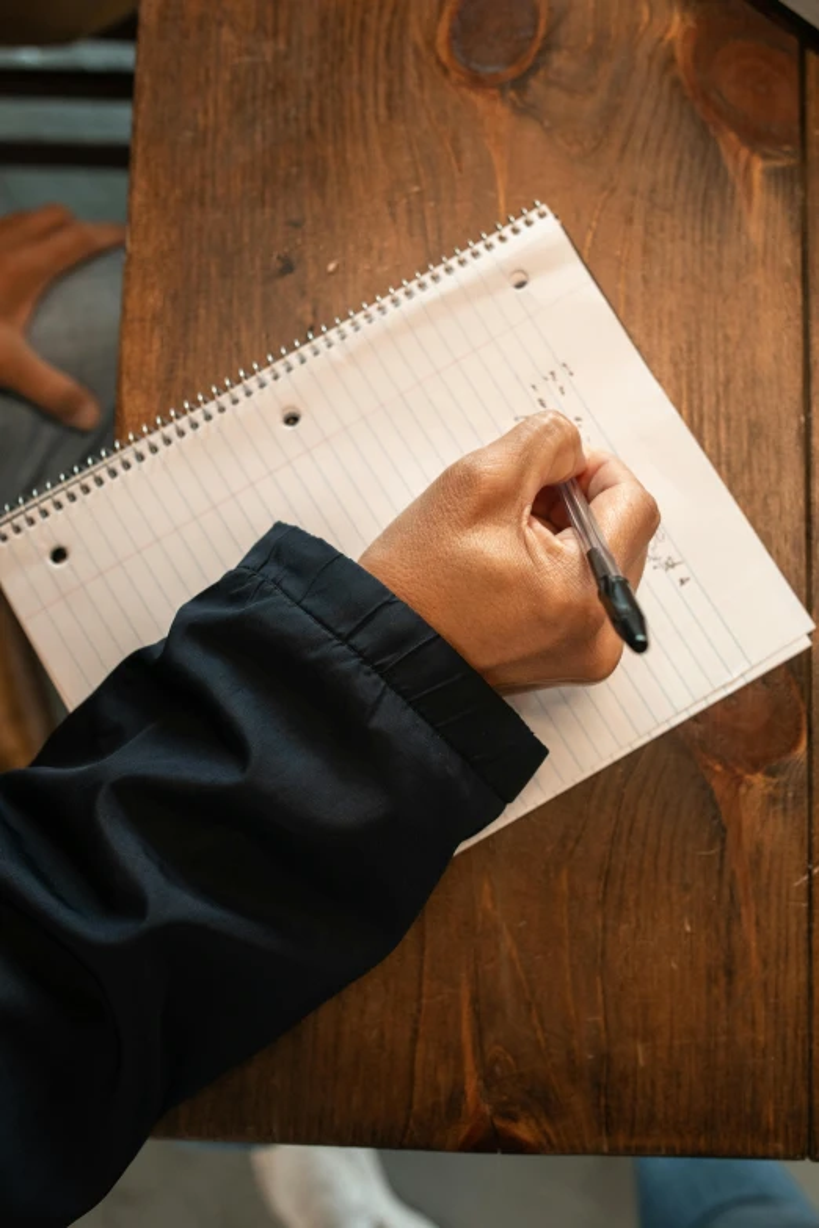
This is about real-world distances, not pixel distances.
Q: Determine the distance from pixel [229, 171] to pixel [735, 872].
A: Estimated: 38 centimetres.
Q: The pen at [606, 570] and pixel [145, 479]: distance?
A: Around 21 centimetres.
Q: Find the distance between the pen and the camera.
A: It's 60 centimetres away.
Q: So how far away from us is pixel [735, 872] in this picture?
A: Close to 66 centimetres.
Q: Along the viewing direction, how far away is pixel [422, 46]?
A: I'd say 72 centimetres.
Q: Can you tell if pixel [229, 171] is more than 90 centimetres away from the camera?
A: nope
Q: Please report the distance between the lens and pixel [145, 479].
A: About 69 centimetres.
